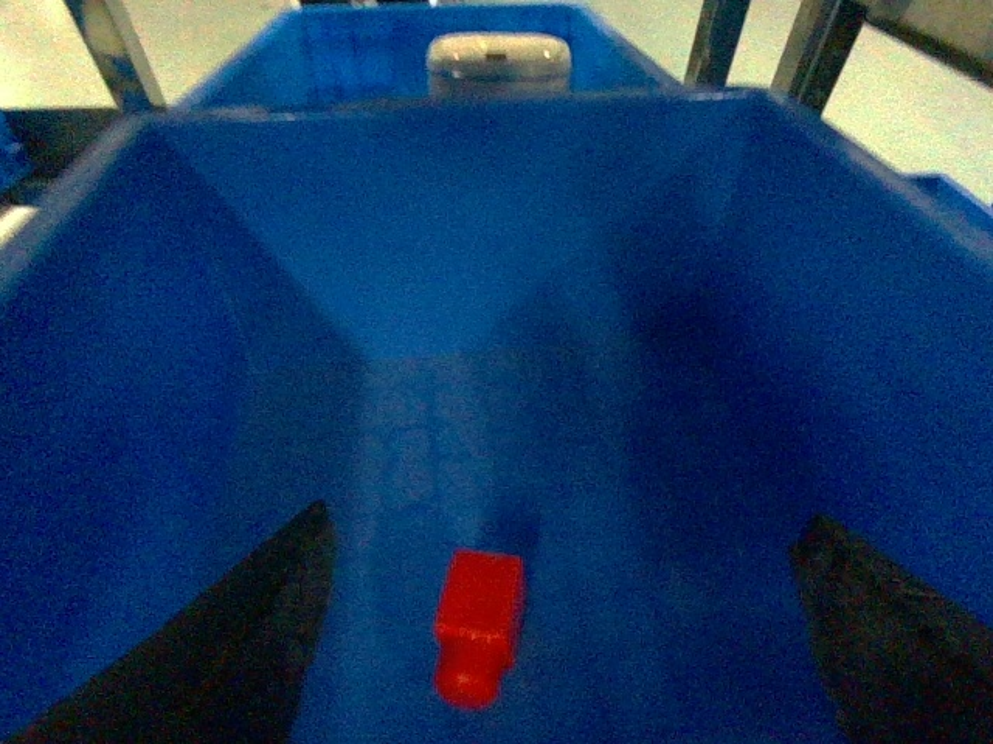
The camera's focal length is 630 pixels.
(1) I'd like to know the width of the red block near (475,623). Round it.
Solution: 3 cm.
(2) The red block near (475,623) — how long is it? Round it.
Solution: 6 cm.
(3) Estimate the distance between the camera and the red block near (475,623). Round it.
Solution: 23 cm.
